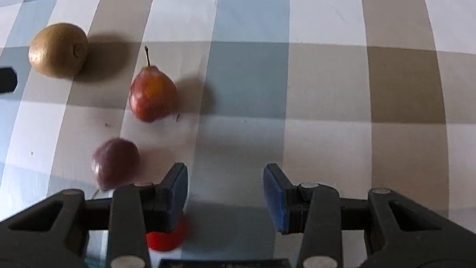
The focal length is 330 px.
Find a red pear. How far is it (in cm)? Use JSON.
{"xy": [152, 90], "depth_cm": 22.9}
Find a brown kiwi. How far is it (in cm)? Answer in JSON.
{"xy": [59, 47], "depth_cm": 25.0}
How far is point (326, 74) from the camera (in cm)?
24.3
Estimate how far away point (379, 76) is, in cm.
23.5
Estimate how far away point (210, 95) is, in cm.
25.3
